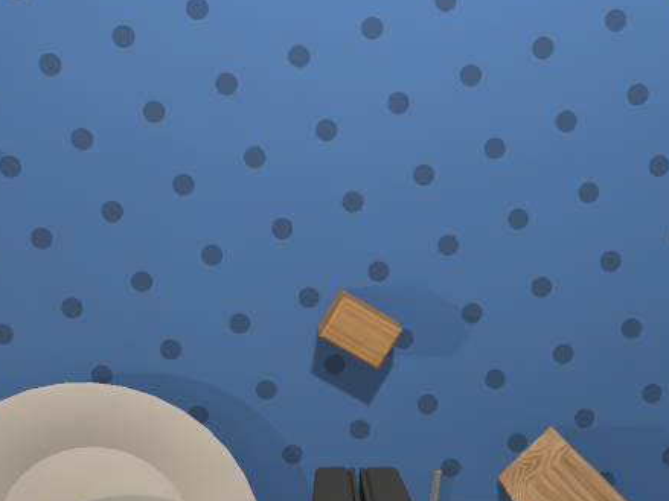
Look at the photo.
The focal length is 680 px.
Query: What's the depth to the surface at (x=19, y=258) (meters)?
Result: Approx. 0.358 m.
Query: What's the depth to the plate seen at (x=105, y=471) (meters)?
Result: Approx. 0.373 m.
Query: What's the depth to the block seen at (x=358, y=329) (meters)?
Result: Approx. 0.350 m.
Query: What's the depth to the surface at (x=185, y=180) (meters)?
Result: Approx. 0.358 m.
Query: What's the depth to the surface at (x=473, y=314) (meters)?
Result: Approx. 0.377 m.
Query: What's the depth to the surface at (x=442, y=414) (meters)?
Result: Approx. 0.384 m.
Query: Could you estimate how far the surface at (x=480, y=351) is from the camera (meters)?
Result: Approx. 0.380 m.
